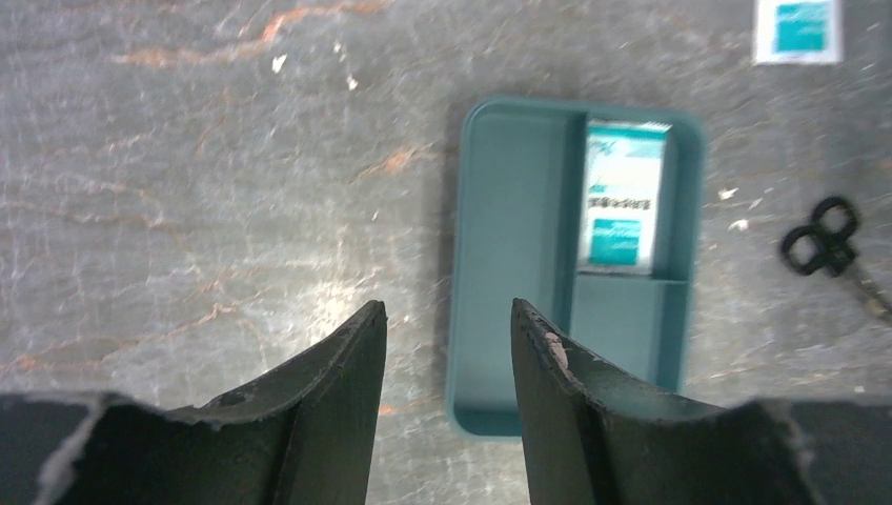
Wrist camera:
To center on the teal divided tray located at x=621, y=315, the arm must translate right.
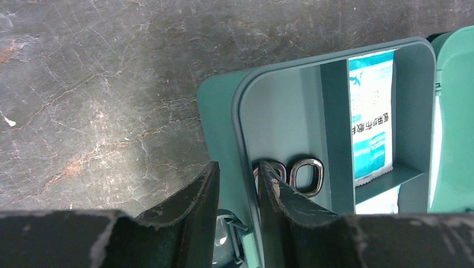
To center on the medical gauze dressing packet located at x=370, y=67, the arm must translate right.
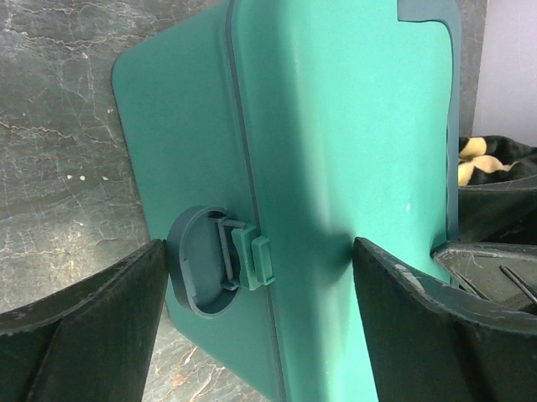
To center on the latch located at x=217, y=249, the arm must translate left.
